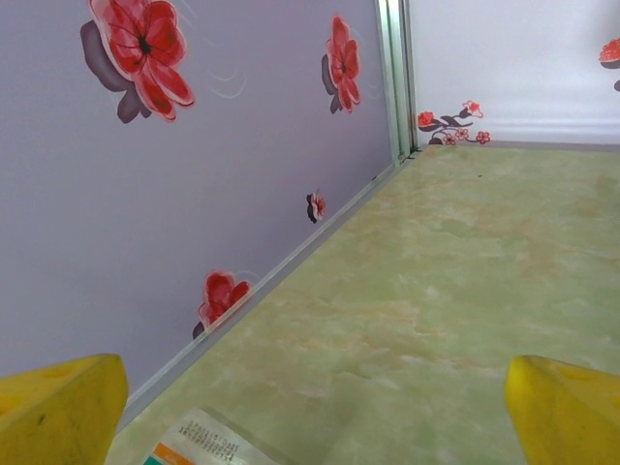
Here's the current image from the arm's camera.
depth of the spot at pixel column 66, row 341: 296mm
measured depth of the spot at pixel column 480, row 360: 248mm
extra camera distance the spot at pixel column 147, row 98 compared to the spot at pixel column 257, row 421: 66mm
camera proximity the spot at pixel column 382, row 421 vs the spot at pixel column 404, row 258: the spot at pixel column 382, row 421
depth reading for the spot at pixel column 482, row 256: 336mm
